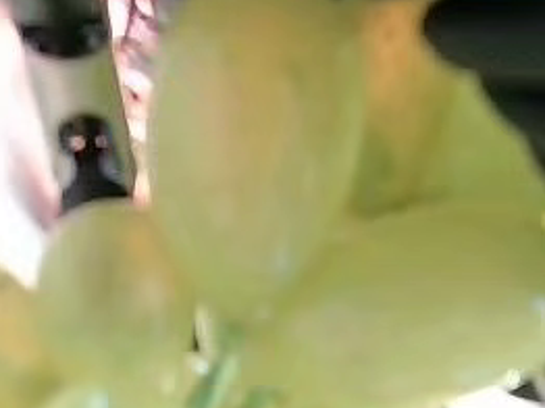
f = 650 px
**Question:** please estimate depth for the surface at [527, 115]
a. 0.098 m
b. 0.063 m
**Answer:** b

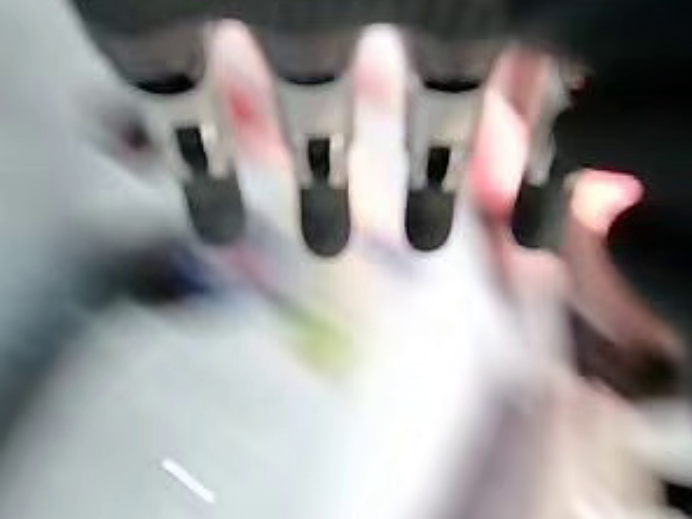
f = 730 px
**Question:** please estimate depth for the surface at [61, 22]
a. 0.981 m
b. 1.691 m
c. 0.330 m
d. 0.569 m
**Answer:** d

